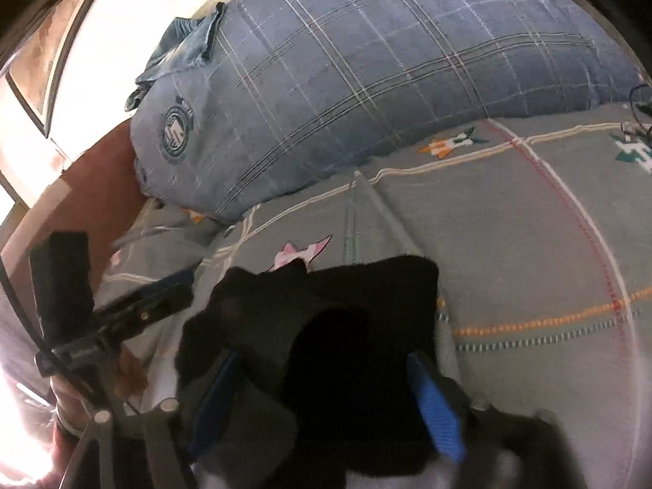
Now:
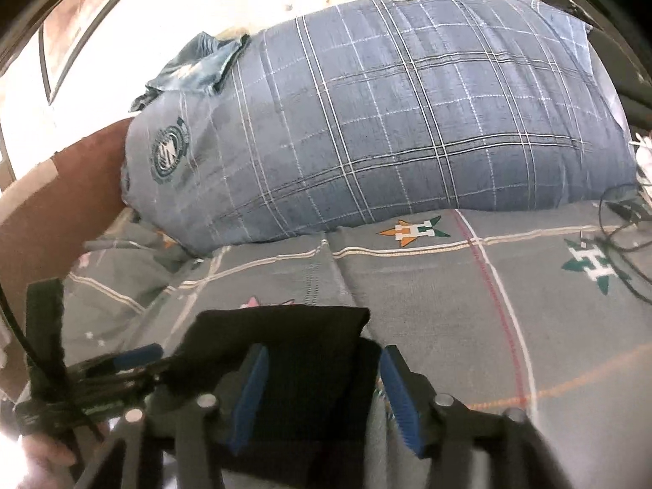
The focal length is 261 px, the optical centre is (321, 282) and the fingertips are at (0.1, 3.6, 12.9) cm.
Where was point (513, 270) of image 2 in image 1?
[568, 163]
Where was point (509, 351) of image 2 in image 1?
[590, 248]
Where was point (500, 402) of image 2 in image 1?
[595, 310]
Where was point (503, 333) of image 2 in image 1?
[577, 229]
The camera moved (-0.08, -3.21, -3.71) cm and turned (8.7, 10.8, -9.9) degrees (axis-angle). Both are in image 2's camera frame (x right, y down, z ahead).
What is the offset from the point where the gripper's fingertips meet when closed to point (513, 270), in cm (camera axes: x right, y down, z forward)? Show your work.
Match in image 1: (568, 163)
Lens distortion: too large to triangulate
Estimated depth ≈ 22.1 cm
Right of the camera ≈ 20.4 cm
Down from the camera ≈ -1.3 cm
From the fingertips = (right, down, depth) − fingertips = (20.4, -1.3, 22.1) − (0.1, 3.6, 12.9) = (20.3, -4.9, 9.2) cm
Between the fingers? no
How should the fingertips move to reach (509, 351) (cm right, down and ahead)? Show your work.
Match in image 1: (590, 248)
Lens distortion: too large to triangulate
Estimated depth ≈ 16.6 cm
Right of the camera ≈ 15.2 cm
Down from the camera ≈ 5.6 cm
From the fingertips = (right, down, depth) − fingertips = (15.2, 5.6, 16.6) − (0.1, 3.6, 12.9) = (15.1, 2.0, 3.7) cm
Between the fingers? no
